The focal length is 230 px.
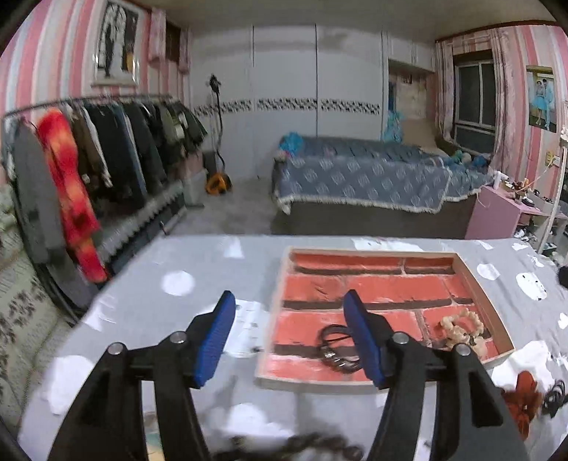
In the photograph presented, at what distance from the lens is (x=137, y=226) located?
152.4cm

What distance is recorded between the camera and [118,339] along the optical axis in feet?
0.764

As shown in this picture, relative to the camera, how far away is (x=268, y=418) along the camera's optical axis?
170 mm

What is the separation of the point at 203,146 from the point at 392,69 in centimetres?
328.4

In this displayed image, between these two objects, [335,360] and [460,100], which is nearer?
[335,360]

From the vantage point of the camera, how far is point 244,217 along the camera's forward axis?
234.6 cm

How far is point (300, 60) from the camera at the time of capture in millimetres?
2603

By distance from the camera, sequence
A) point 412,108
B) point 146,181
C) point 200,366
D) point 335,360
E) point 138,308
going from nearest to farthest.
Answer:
1. point 200,366
2. point 335,360
3. point 138,308
4. point 146,181
5. point 412,108

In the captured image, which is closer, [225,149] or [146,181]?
[146,181]

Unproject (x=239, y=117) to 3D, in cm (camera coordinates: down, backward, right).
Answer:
(-169.3, -304.5, -67.3)

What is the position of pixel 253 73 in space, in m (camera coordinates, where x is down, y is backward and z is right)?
(-2.293, -2.712, -0.448)

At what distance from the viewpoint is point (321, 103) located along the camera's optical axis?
2.923 metres

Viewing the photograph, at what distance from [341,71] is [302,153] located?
1.624 m

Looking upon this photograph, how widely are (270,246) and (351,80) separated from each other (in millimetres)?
3335

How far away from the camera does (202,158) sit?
290.7cm

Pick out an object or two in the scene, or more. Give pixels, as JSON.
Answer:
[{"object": "blurred dark chain", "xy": [288, 449]}]

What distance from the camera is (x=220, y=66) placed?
8.658ft

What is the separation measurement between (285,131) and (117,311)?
3.299 metres
